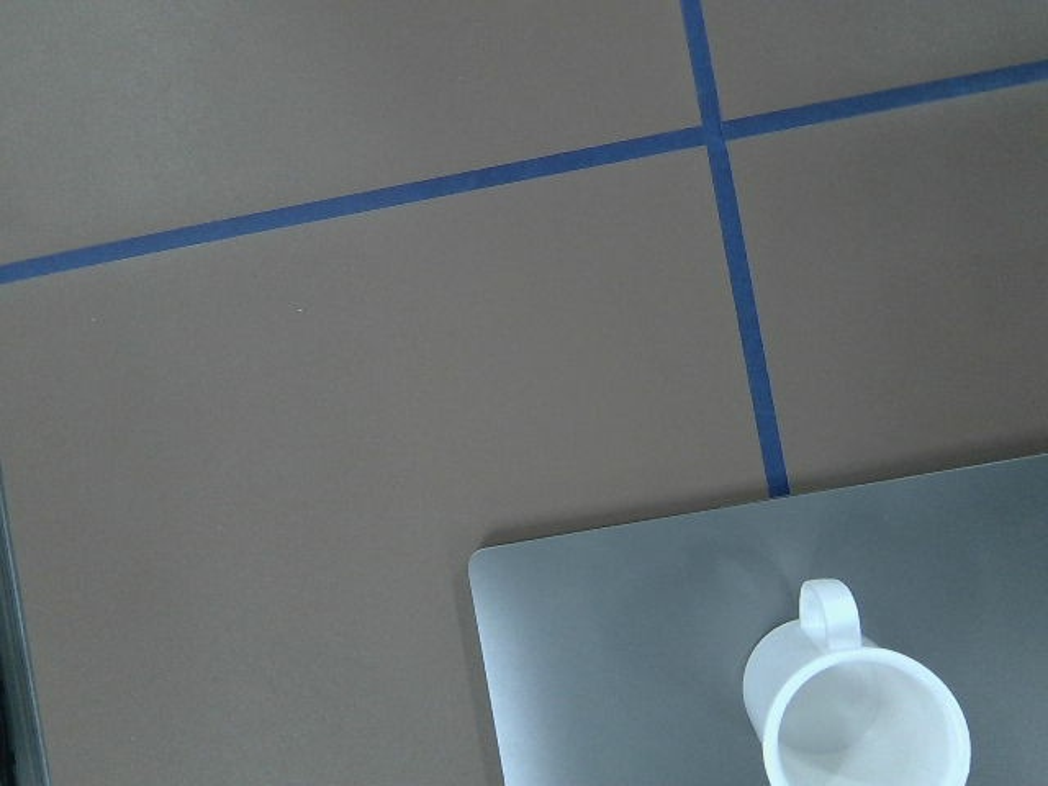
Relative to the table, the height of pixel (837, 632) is 6cm.
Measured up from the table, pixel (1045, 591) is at 0cm.
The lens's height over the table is 39cm.
